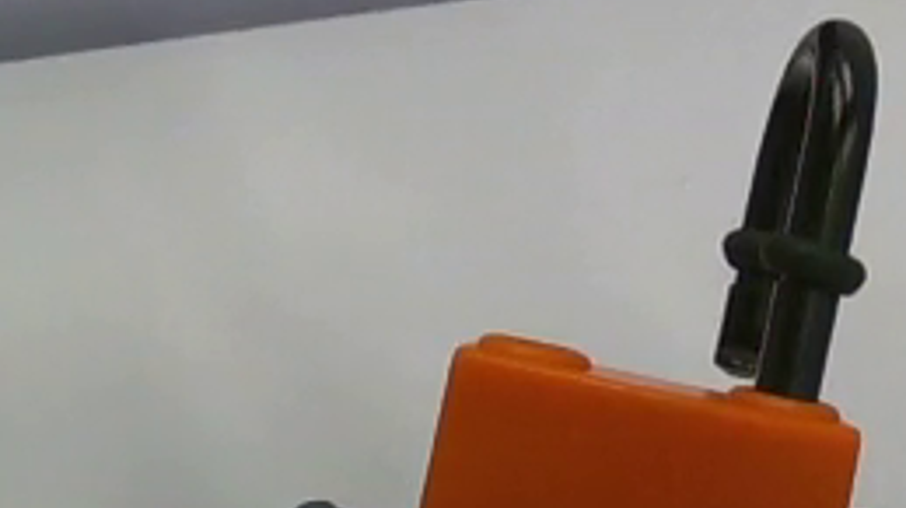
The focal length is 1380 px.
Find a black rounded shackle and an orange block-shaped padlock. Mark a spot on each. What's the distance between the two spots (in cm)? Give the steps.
Black rounded shackle: at (799, 190), depth ≈ 14.0 cm
Orange block-shaped padlock: at (631, 495), depth ≈ 13.2 cm
Gap in the image plane ≈ 3.5 cm
Depth gap = 14.0 - 13.2 = 0.8 cm
Total distance = √(gap in the image plane² + depth gap²) = √(3.5² + 0.8²) = 3.6 cm
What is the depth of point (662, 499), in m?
0.132
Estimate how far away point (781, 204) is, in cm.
14.2
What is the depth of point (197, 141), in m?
0.638
